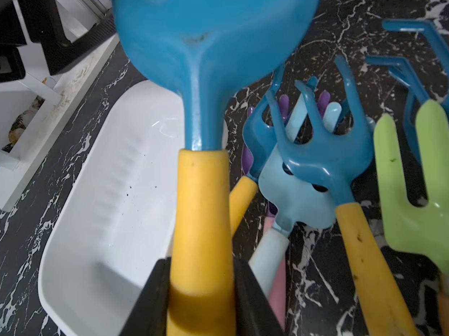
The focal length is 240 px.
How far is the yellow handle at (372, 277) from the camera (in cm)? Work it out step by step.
Real size ≈ 2.1 cm
Edge pixels: (355, 284), (390, 271)
Size in the image = √((390 - 355)² + (284 - 271)²) = 37 px
Distance from the camera = focal length × real size / size in the image = 240 × 2.1 / 37 = 13.6 cm
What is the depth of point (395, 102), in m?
0.212
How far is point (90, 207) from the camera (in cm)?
30.0
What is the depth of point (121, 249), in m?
0.293
